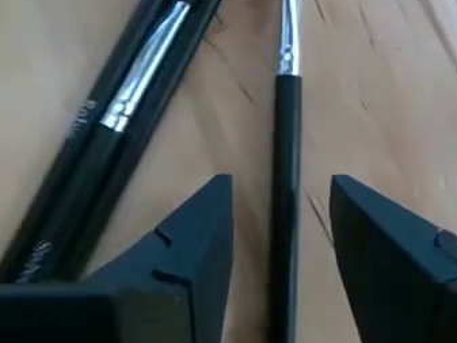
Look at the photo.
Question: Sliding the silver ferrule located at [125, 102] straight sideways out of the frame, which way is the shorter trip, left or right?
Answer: left

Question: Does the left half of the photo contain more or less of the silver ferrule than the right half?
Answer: more

